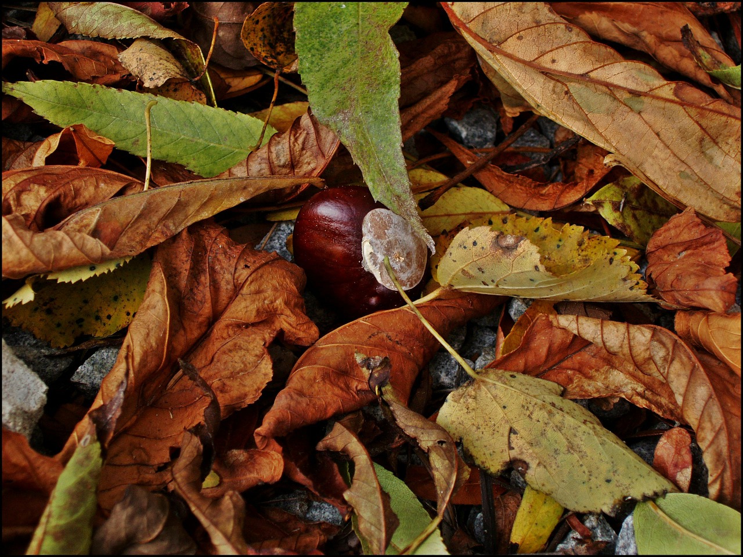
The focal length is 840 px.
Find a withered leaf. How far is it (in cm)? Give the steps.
Position in the image: (340, 368)
Edges: (255, 431), (496, 297)
Size in pixels = √((496 - 255)² + (431 - 297)²) = 276 px
True size ≈ 5.8 cm
Depth = focal length × true size / size in pixels = 840 × 5.8 / 276 = 17.7 cm
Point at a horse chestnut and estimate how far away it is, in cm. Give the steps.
Position in the image: (356, 251)
Edges: (304, 205), (414, 292)
Size in pixels = √((414 - 304)² + (292 - 205)²) = 140 px
True size ≈ 3.1 cm
Depth = focal length × true size / size in pixels = 840 × 3.1 / 140 = 18.6 cm
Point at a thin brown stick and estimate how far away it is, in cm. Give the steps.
Position in the image: (476, 165)
Edges: (419, 206), (538, 116)
Size in pixels = √((538 - 419)² + (206 - 116)²) = 149 px
True size ≈ 3.7 cm
Depth = focal length × true size / size in pixels = 840 × 3.7 / 149 = 20.9 cm
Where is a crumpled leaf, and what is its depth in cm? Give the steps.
Position in the image: (212, 339)
Edges: (105, 508), (255, 252)
Size in pixels = √((255 - 105)² + (508 - 252)²) = 297 px
True size ≈ 6.2 cm
Depth = focal length × true size / size in pixels = 840 × 6.2 / 297 = 17.5 cm
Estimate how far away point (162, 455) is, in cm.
16.4
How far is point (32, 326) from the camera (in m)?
0.176
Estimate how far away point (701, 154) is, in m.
0.183
